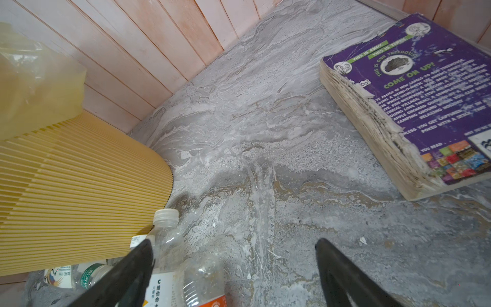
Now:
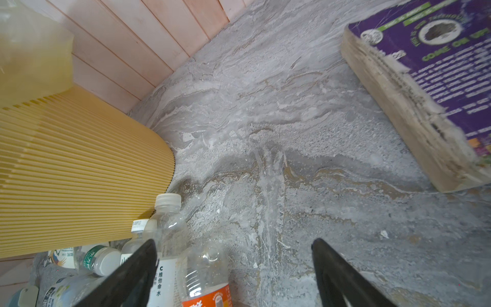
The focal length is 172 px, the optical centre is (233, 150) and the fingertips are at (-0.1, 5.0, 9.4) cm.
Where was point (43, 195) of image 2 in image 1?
[50, 212]
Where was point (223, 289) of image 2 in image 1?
[219, 298]
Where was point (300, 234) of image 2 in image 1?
[289, 244]
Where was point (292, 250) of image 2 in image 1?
[283, 260]
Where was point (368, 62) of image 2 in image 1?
[341, 89]
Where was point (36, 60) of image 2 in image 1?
[54, 91]
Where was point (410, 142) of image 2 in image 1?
[379, 157]
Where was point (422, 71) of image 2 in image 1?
[384, 97]
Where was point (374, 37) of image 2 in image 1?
[344, 68]
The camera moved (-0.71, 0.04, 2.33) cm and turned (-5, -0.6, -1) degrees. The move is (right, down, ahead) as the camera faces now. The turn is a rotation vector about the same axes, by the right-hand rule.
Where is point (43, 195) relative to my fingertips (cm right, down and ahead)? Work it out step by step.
Match in image 1: (50, 212)
Lens distortion: small
With the camera's turn undone = (50, 212) rotated by (5, 0.6, 1) degrees = (58, 192)
Shift in x = 58 - 43 = 15 px
Pixels from centre = 58 - 233 = -175 px
Depth = (focal length · move right - pixels from centre · move ahead) / shift = (172 · (-0.71) - (-175) · 2.33) / 15 = (-122.12 - (-407.75)) / 15 = 285.63 / 15 = 19.0 cm
Right of the camera ≈ -21.0 cm
Down from the camera ≈ 4.7 cm
From the fingertips = (right, down, depth) - fingertips = (-21.0, 4.7, 19.0) - (-0.1, 5.0, 9.4) = (-20.9, -0.3, 9.6) cm
If I closed now, would that point be between the fingertips? no
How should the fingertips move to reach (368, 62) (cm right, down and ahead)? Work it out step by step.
Match in image 1: (341, 89)
Lens distortion: small
With the camera's turn undone = (341, 89) rotated by (5, 0.6, 1) degrees = (349, 73)
Shift in x = 349 - 368 = -19 px
Pixels from centre = 349 - 233 = 116 px
Depth = (focal length · move right - pixels from centre · move ahead) / shift = (172 · (-0.71) - 116 · 2.33) / (-19) = (-122.12 - 270.28) / (-19) = -392.4 / (-19) = 20.7 cm
Right of the camera ≈ 16.4 cm
Down from the camera ≈ -9.9 cm
From the fingertips = (right, down, depth) - fingertips = (16.4, -9.9, 20.7) - (-0.1, 5.0, 9.4) = (16.5, -14.9, 11.3) cm
If I closed now, would that point be between the fingertips? no
